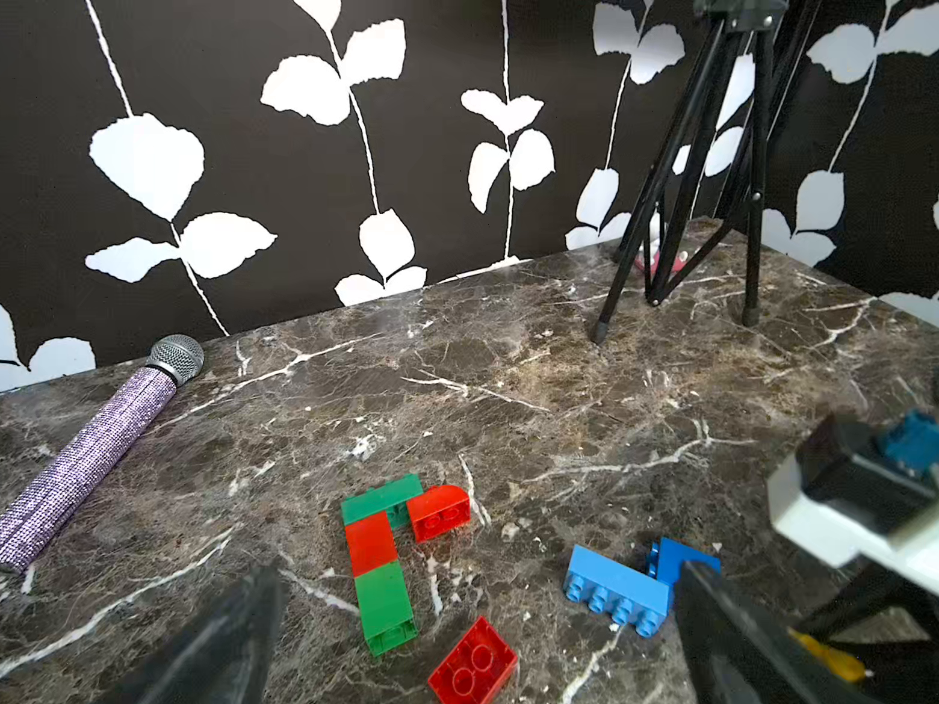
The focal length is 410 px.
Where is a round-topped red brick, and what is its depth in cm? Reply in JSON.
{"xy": [440, 512], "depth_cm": 31.3}
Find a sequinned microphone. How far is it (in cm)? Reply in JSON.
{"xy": [84, 456], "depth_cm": 35.4}
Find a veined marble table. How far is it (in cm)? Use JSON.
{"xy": [529, 387], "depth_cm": 45.4}
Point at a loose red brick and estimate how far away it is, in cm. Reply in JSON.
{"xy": [474, 667], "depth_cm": 24.8}
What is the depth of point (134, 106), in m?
0.405
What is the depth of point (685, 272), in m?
0.508
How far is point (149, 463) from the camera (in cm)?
38.9
